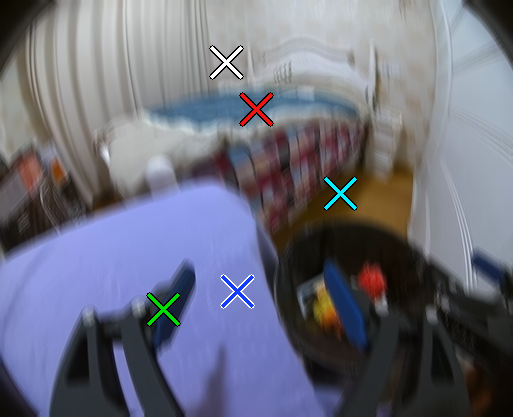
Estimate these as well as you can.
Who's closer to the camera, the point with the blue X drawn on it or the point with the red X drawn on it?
The point with the blue X drawn on it is the nearer one.

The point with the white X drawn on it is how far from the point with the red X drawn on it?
Close to 212.7 cm.

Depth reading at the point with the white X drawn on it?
The point with the white X drawn on it sits about 198.1 cm away.

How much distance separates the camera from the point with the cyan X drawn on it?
About 136.3 cm from the camera.

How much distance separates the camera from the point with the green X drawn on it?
Close to 7.2 cm.

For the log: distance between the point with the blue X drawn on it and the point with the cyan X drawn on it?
136.4 cm

